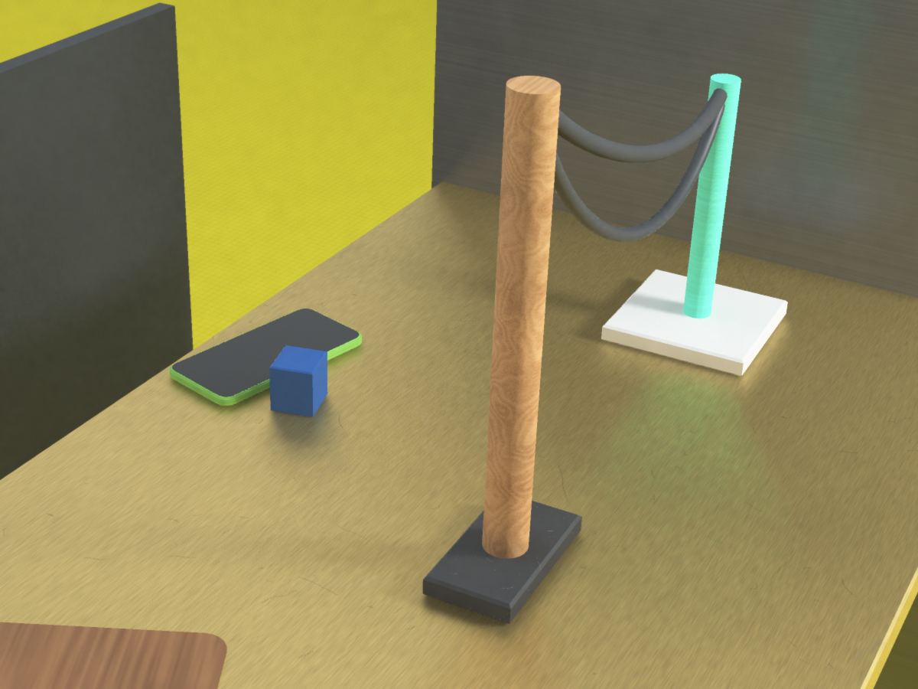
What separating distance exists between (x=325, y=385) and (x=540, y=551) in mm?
256

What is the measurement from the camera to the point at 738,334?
49.31 inches

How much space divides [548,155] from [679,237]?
0.613 m

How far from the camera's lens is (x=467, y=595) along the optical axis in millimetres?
948

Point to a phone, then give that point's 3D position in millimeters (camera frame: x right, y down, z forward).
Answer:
[255,351], at (-159, 6, 1212)

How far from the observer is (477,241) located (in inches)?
56.12

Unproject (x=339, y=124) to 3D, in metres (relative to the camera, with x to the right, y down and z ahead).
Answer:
(-0.266, -0.488, 3.448)

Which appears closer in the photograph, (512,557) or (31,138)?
(512,557)

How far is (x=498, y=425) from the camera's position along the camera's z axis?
0.934 meters

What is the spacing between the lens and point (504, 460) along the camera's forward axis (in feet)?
3.093

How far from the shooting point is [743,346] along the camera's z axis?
48.61 inches

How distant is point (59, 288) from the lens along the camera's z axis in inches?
62.74

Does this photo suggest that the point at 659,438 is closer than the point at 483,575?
No

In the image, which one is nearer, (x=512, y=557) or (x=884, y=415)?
(x=512, y=557)

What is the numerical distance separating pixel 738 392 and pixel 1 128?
0.736 meters

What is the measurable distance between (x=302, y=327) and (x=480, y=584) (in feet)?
1.200

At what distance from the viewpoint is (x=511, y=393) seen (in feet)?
3.017

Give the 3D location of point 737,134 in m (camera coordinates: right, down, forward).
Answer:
(0.247, -0.186, 1.373)
